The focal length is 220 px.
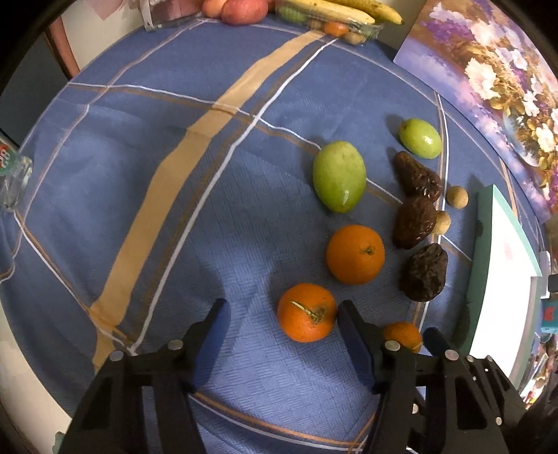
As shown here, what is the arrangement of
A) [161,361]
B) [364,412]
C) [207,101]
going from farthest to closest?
[207,101]
[364,412]
[161,361]

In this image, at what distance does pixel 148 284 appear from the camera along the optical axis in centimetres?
12.4

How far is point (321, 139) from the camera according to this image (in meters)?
0.163

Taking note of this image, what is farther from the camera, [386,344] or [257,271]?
[257,271]

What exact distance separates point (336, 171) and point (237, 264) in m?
0.087

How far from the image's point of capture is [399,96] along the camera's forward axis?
19.5 cm

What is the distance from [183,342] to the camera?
0.074 m

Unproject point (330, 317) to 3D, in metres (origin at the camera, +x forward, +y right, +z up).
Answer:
(0.114, 0.027, -0.041)

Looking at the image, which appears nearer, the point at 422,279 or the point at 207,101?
the point at 422,279

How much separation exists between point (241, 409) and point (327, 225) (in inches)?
5.75

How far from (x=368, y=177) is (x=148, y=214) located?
17.5cm

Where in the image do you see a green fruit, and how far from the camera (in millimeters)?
[339, 176], 126 millimeters

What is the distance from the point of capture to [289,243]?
142mm

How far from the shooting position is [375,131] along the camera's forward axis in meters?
0.174

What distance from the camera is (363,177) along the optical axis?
13.2 centimetres

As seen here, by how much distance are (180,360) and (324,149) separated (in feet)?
0.468

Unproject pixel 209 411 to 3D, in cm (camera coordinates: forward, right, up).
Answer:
(11.0, -5.0, -11.6)

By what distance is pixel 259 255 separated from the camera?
138 millimetres
